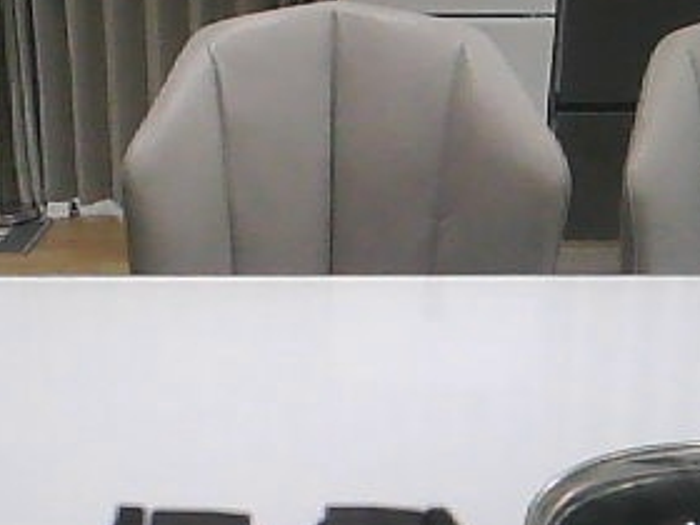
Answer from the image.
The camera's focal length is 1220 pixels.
Query: Checking: how far is the point at (676, 186) from my camera right now in cm? Roughly is fine. Digits only.
Result: 131
Query: From where the camera sits, does the point at (128, 476) lie nearer than the point at (181, 138)?
Result: Yes.
Query: Of the point at (541, 166) and the point at (341, 438), which sits deeper in the scene?
Result: point at (541, 166)
Query: Length of the straight line joining the point at (541, 166) and the point at (128, 476) in cm? Roughly is fine. Digits only.
Result: 79
Query: In terms of distance to the camera, which is greater: the point at (201, 371) or the point at (126, 303)?
Result: point at (126, 303)
